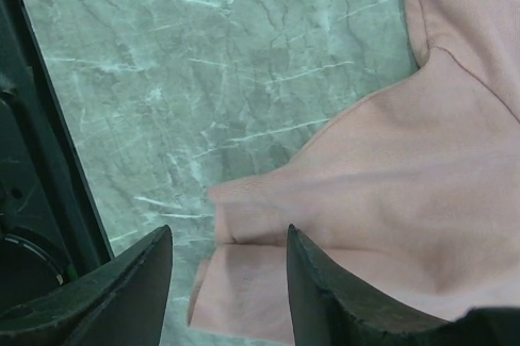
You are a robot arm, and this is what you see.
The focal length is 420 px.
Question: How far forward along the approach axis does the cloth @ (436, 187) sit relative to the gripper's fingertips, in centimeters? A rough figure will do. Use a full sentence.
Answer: Only counting the approach direction, the cloth @ (436, 187) is forward of the fingertip plane by 4 cm.

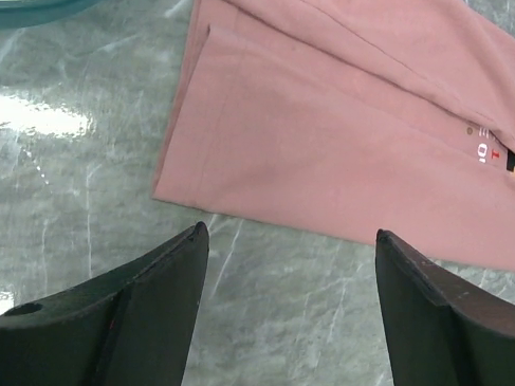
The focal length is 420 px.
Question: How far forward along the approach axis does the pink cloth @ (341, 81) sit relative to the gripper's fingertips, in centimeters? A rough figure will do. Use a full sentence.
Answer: Only counting the approach direction, the pink cloth @ (341, 81) is forward of the fingertip plane by 18 cm.

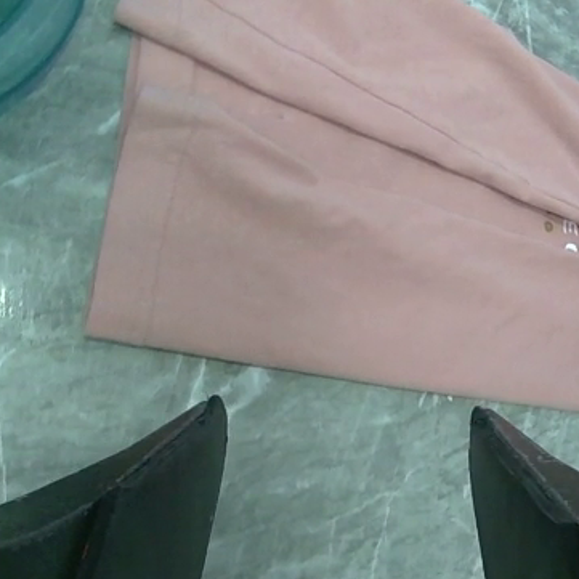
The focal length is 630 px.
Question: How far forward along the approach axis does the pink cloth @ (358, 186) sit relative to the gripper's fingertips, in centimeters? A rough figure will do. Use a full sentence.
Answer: Only counting the approach direction, the pink cloth @ (358, 186) is forward of the fingertip plane by 20 cm.

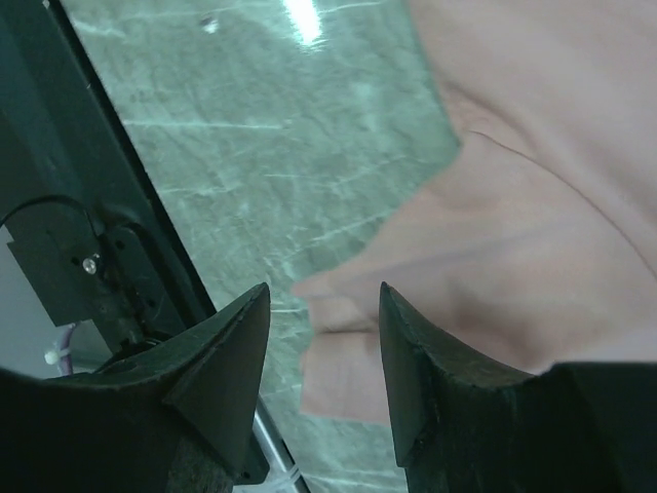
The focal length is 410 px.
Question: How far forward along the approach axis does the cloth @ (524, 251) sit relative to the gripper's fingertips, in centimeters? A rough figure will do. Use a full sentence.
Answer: Only counting the approach direction, the cloth @ (524, 251) is forward of the fingertip plane by 4 cm.

